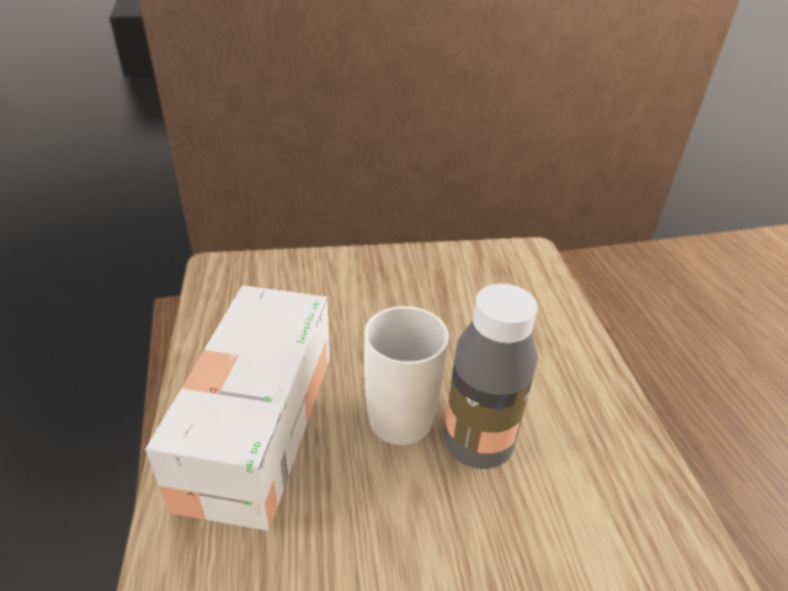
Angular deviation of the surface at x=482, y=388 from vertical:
1°
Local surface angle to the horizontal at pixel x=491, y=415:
90°
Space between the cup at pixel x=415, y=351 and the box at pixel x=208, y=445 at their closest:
3 cm
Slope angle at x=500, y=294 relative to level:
0°
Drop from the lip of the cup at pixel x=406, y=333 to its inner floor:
7 cm
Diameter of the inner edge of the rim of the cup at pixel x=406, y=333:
4 cm
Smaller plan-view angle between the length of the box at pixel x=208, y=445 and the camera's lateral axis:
81°
